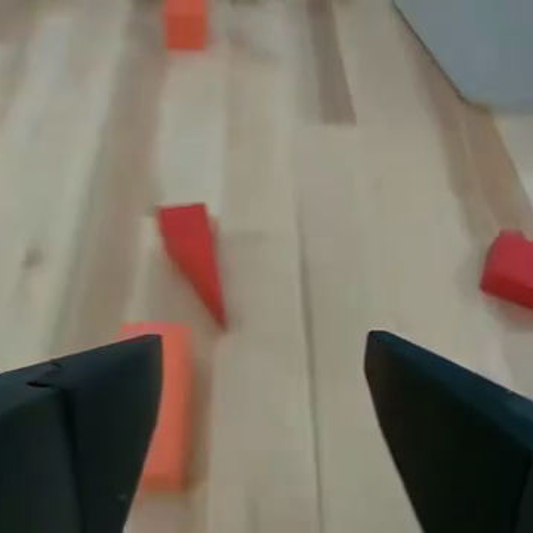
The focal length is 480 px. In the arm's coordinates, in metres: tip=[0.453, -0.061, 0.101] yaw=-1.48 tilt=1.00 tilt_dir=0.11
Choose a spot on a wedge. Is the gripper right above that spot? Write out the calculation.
Wedge: at (193, 258)
Spot straight below the gripper: (252, 480)
Offset right in the image ≈ -0.026 m
Offset up in the image ≈ 0.100 m
Image right, in the arm's axes = (cos(yaw), sin(yaw)) = (cos(-1.48), sin(-1.48)) = (0.091, -0.996)
Image up, in the arm's axes = (-sin(yaw), cos(yaw)) = (0.996, 0.091)
Move = offset right · image right + offset up · image up = -0.026 · (0.091, -0.996) + 0.100 · (0.996, 0.091) = (0.097, 0.035) m
Target = tip + move = (0.453, -0.061) + (0.097, 0.035) = (0.550, -0.026) m
Distance to move = √(0.097² + 0.035²) = 0.103 m
Lined up (within 0.02 m)? 0.103 ≥ 0.02, so no
